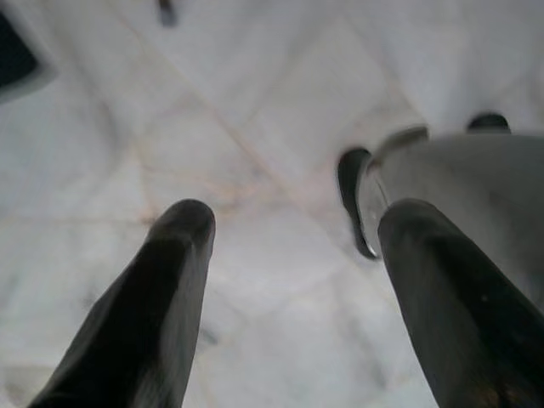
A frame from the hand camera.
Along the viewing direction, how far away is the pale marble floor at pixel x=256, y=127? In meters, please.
0.55m
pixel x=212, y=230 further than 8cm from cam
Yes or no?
yes
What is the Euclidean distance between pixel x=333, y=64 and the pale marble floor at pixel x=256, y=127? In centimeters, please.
16cm
